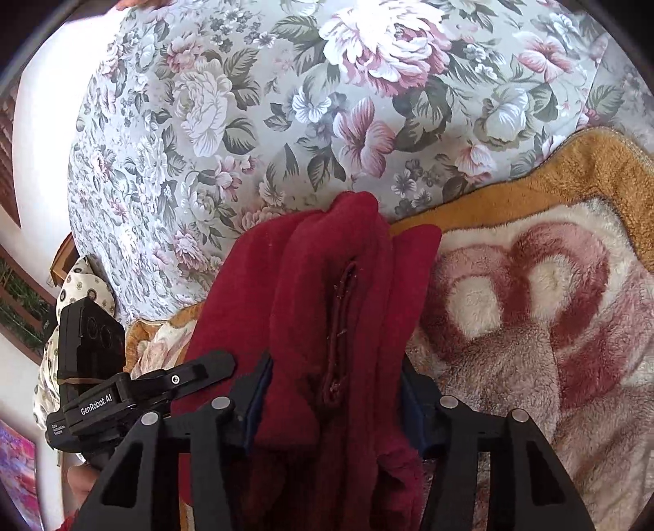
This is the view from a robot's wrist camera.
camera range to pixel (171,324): 439 mm
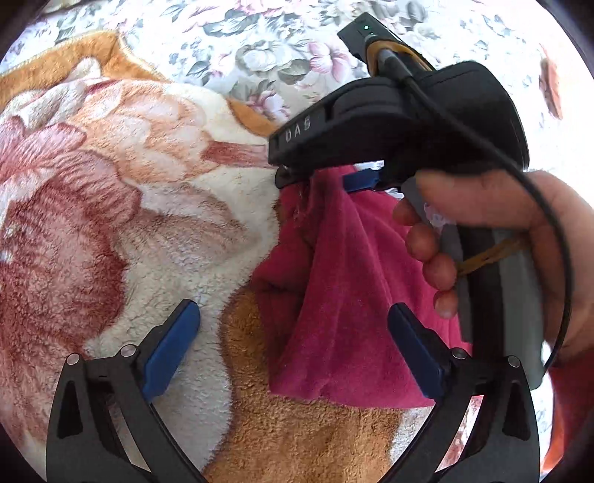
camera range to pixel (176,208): 129 mm
